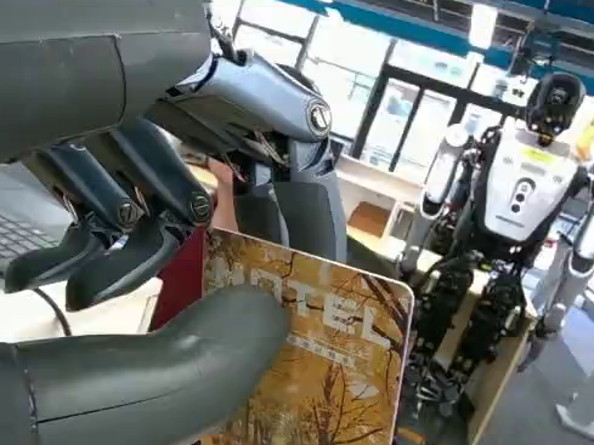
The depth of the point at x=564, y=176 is 1.47 m.
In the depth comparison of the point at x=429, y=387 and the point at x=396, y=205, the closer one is the point at x=429, y=387.
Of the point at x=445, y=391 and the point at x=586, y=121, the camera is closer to the point at x=586, y=121.
